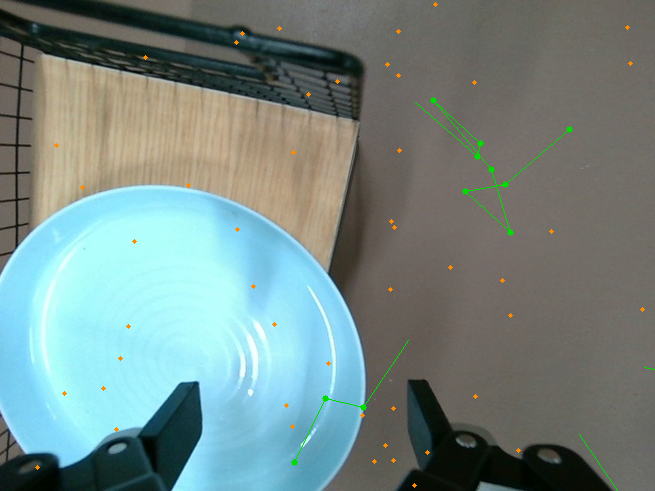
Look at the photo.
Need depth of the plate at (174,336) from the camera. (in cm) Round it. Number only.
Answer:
19
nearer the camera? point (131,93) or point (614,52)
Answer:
point (131,93)
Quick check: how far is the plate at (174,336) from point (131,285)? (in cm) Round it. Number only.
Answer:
3
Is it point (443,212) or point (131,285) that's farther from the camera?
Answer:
point (443,212)
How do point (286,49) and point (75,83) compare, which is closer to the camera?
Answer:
point (286,49)
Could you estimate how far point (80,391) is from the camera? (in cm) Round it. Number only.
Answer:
19
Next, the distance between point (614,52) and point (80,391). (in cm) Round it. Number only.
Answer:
42
